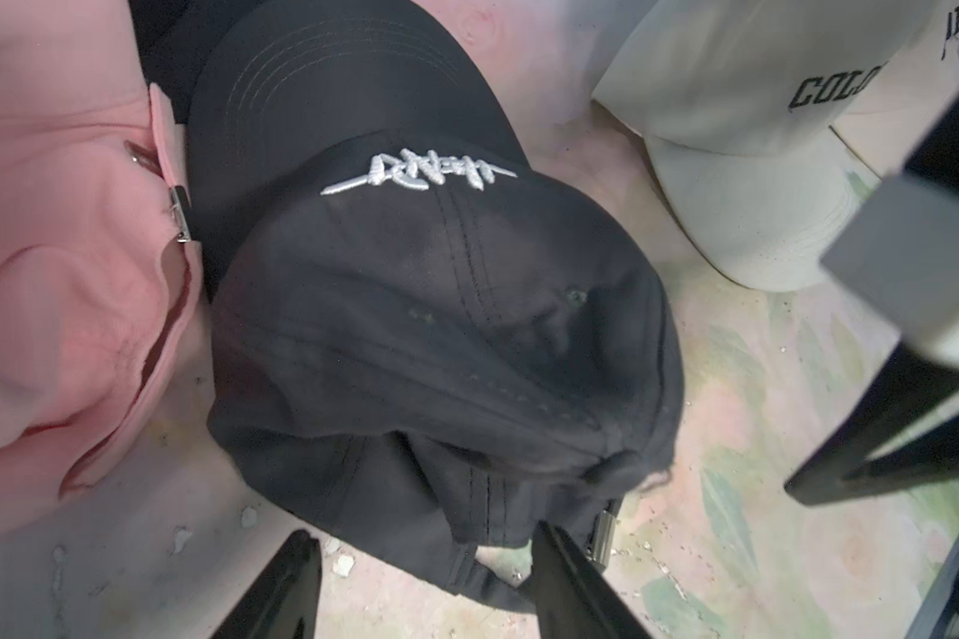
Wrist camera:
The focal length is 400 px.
Prompt: How should I move — left/right, up/down — so the gripper aims at the white cap at x=778, y=25? Use a full sentence.
Response: To point right at the white cap at x=778, y=25, I need to shift 17.7 centimeters right and 11.3 centimeters up.

Prompt: What is the black cap at x=360, y=281's position relative to the fingertips, in the tool frame? Use a full sentence.
Response: From the current fingertip position, the black cap at x=360, y=281 is reached by moving 1.9 centimeters left, 4.0 centimeters up and 4.6 centimeters forward.

Prompt: Along the gripper's forward direction, how far do the fingertips have left to the white cap at x=778, y=25? Use a full sentence.
Response: The axial distance from the jaws to the white cap at x=778, y=25 is 17.8 centimeters.

